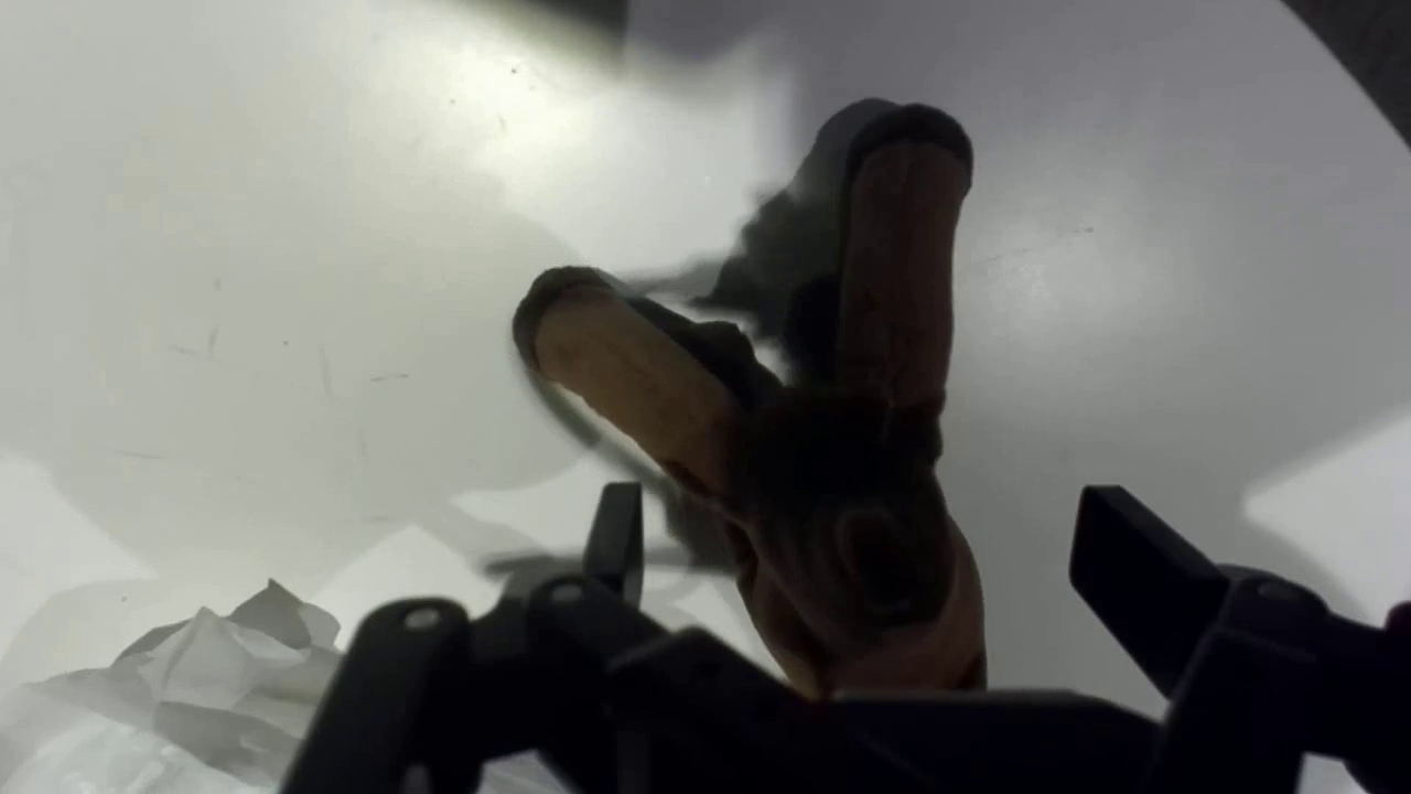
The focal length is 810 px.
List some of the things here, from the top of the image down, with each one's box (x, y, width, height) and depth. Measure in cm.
1. brown plush toy: [514, 106, 471, 591], 17.0 cm
2. crumpled white plastic bag: [0, 581, 564, 213], 22.4 cm

